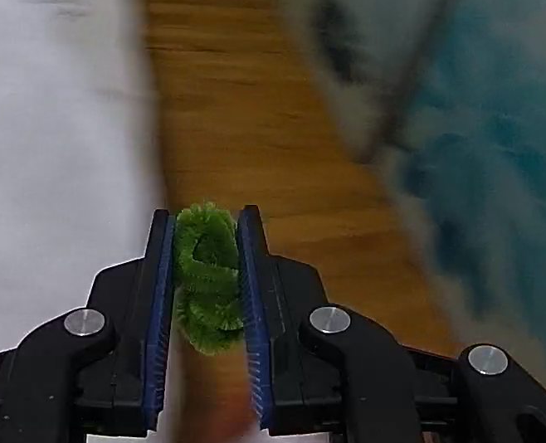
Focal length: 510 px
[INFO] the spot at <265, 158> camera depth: 45.6 inches
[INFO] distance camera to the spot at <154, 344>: 3.1 inches
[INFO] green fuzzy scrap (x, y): <206, 279>
